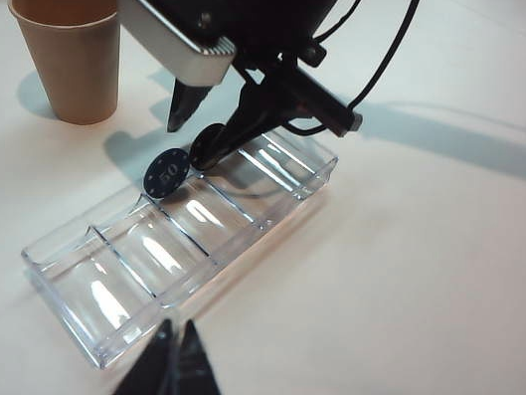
<question>How far forward until the jaws are level with the blue chip?
A. 19 centimetres
B. 12 centimetres</question>
<answer>A</answer>
<question>Give the along-axis distance from the fingertip plane to the cup.
A. 29 centimetres
B. 18 centimetres</question>
<answer>A</answer>
<question>If you want to line up with the cup, is it a left or a right move?
A. left
B. right</question>
<answer>A</answer>
